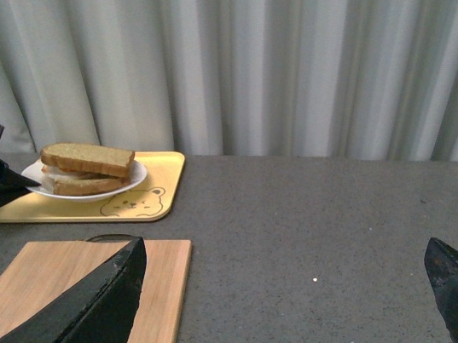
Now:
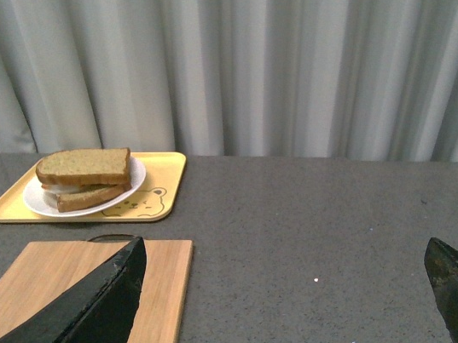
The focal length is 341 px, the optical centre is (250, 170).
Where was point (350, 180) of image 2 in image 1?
[349, 180]
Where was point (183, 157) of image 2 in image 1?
[182, 156]
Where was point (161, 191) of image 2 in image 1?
[160, 191]
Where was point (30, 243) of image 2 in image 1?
[28, 243]
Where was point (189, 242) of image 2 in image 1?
[188, 241]
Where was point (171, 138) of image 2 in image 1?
[169, 137]
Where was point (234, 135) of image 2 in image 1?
[233, 135]
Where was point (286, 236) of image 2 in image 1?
[285, 235]
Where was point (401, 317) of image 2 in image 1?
[400, 316]
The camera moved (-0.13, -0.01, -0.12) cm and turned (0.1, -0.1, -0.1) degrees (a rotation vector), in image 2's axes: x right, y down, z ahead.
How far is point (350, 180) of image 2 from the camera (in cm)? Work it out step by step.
In image 1: (349, 180)
Lens distortion: small
Corrected for the turn = (349, 180) rotated by (-0.1, 0.1, 0.1) degrees = (350, 181)
Shift in y = 181 - 180 = 1 px, too small to triangulate
Estimated depth: about 66.4 cm
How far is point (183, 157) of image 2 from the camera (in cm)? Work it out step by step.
In image 1: (182, 156)
Lens distortion: small
Corrected for the turn = (182, 156) rotated by (-0.1, 0.1, 0.1) degrees = (183, 156)
Shift in y = 156 - 157 = -1 px, too small to triangulate
Estimated depth: about 72.8 cm
